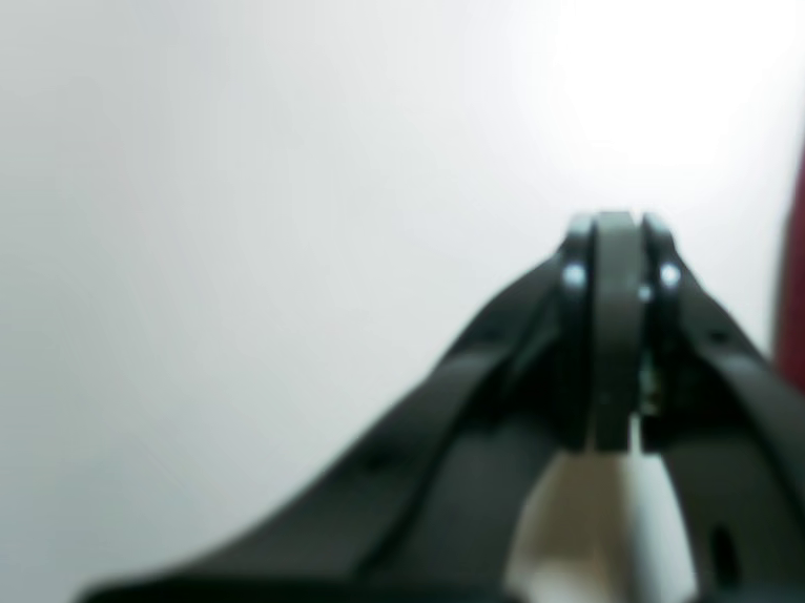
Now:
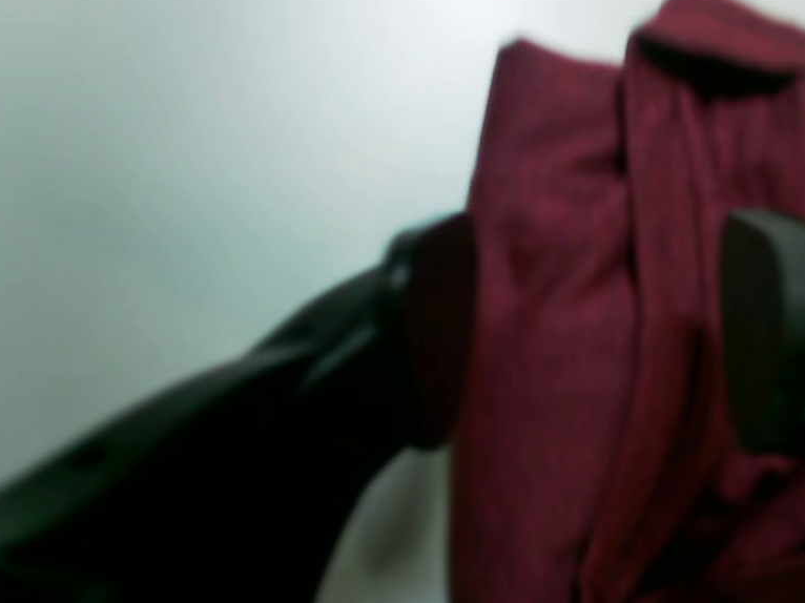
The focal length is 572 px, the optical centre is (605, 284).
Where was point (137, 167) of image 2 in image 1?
[397, 150]
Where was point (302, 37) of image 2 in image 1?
[552, 37]
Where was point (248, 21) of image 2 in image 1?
[508, 23]
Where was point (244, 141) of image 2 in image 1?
[488, 131]
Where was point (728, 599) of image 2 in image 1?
out of view
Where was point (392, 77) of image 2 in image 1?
[631, 76]
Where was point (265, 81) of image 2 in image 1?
[514, 77]
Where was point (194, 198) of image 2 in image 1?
[438, 181]
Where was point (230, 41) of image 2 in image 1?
[490, 40]
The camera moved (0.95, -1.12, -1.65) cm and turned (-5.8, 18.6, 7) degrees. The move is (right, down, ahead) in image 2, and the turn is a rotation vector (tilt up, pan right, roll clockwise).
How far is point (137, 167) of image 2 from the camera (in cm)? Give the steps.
In image 1: (397, 150)
Lens distortion: small
Corrected for the turn = (397, 150) rotated by (5.8, -18.6, -7) degrees = (113, 98)
Disparity in y = 98 - 167 = -69 px
Pixels from centre = 98 - 284 = -186 px
Depth = (focal length · move down - pixels from centre · move ahead) / disparity = (572 · (-1.12) - (-186) · (-1.65)) / (-69) = (-640.64 - 306.9) / (-69) = -947.54 / (-69) = 13.7 cm
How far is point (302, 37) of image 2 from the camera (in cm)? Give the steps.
In image 1: (552, 37)
Lens distortion: small
Corrected for the turn = (552, 37) rotated by (5.8, -18.6, -7) degrees = (303, -43)
Disparity in y = -43 - 37 = -80 px
Pixels from centre = -43 - 284 = -327 px
Depth = (focal length · move down - pixels from centre · move ahead) / disparity = (572 · (-1.12) - (-327) · (-1.65)) / (-80) = (-640.64 - 539.55) / (-80) = -1180.19 / (-80) = 14.8 cm
